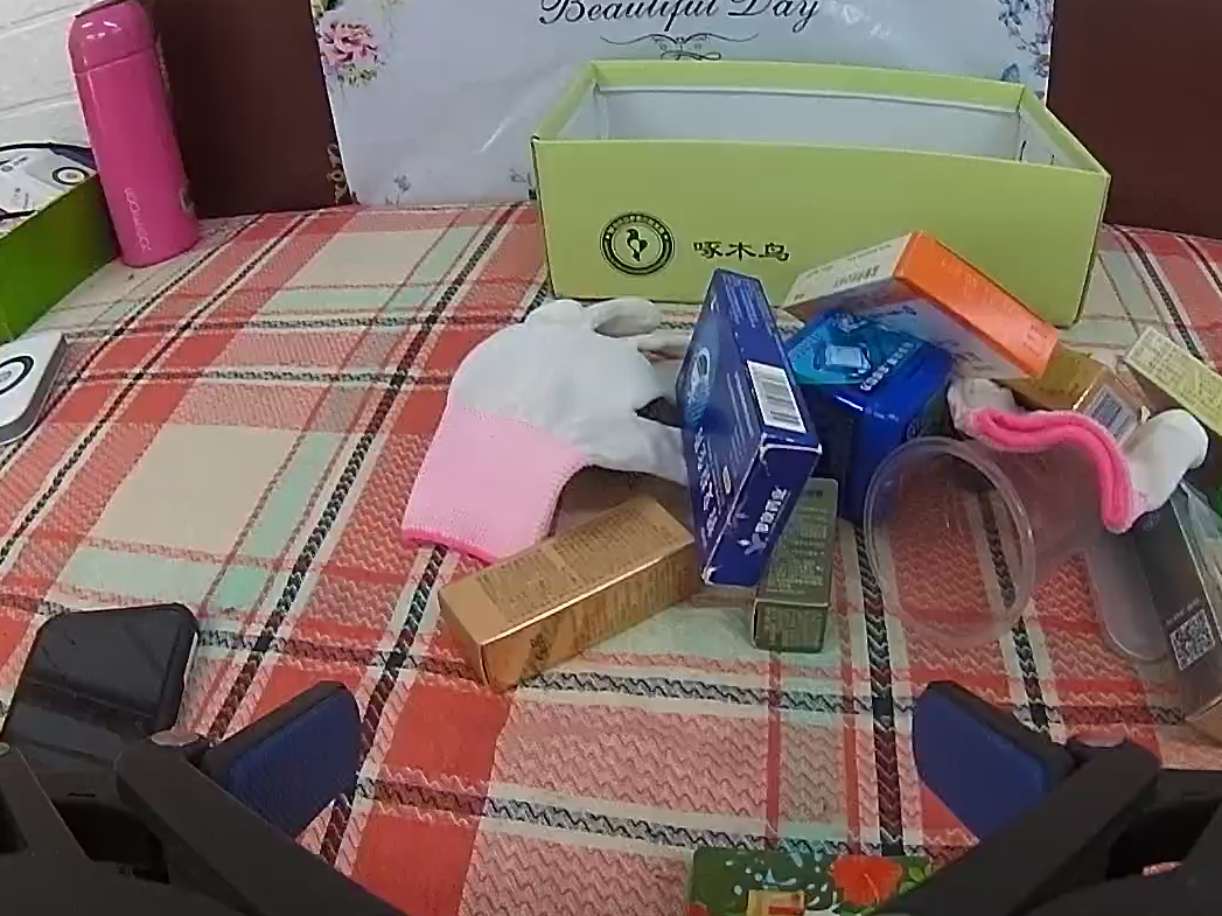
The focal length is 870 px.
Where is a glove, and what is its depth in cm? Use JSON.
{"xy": [539, 406], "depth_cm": 31.5}
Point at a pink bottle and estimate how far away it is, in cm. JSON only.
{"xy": [111, 37], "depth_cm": 45.2}
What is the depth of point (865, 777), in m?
0.231
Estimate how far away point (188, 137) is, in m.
0.567
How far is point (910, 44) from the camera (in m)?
0.478
